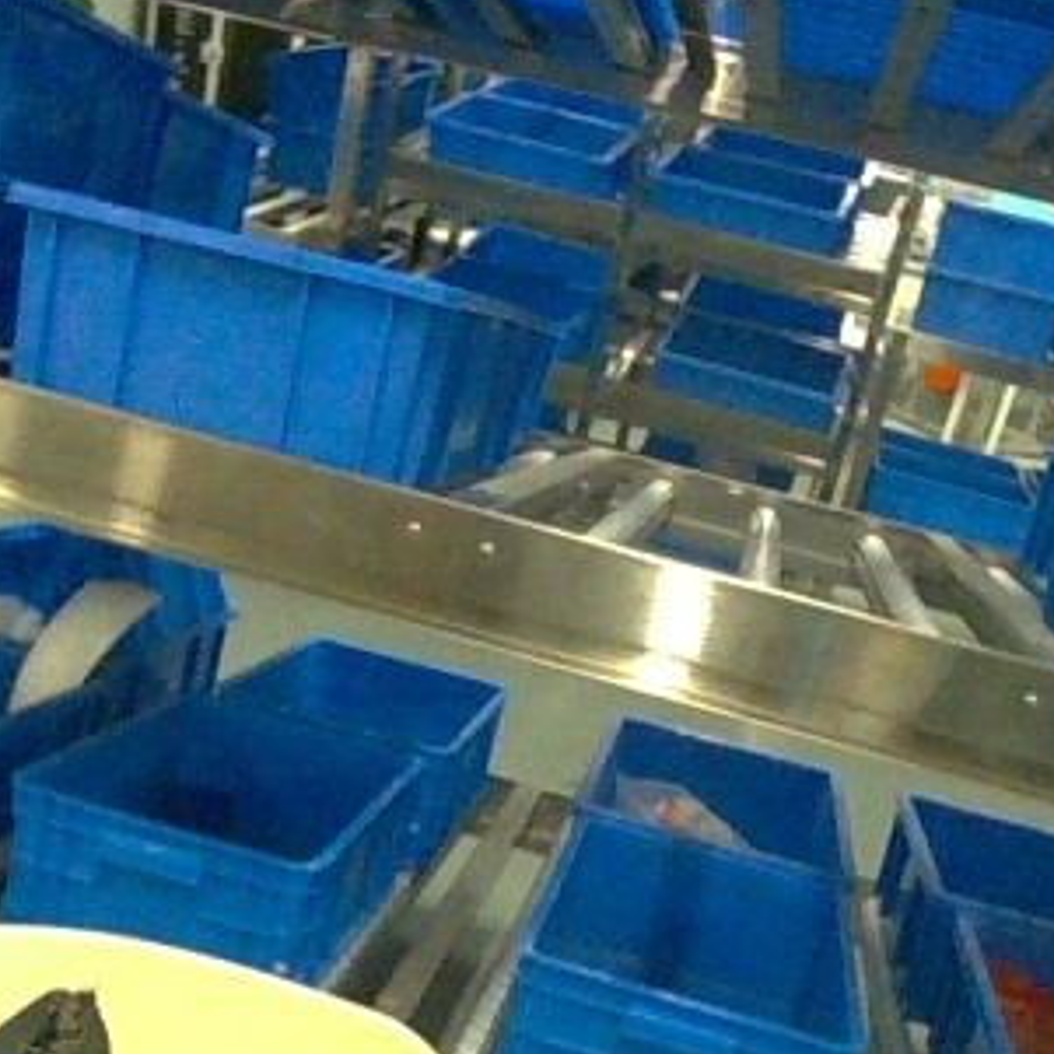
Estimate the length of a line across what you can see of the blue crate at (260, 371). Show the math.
Actual span ~ 15.4 cm
Opposite edges: (242, 444), (290, 250)
Span in the image = sqrt((290 - 242)**2 + (444 - 250)**2) = 200 px
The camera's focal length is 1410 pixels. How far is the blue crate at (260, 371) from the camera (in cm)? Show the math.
Distance from the camera = focal length * actual span / span in the image = 1410 * 15.4 / 200 = 108.6 cm
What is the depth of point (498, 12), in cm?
164.0
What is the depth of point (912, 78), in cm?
148.4
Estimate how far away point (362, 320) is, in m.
1.036
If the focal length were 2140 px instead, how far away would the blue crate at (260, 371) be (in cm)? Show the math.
Distance from the camera = focal length * actual span / span in the image = 2140 * 15.4 / 200 = 164.8 cm
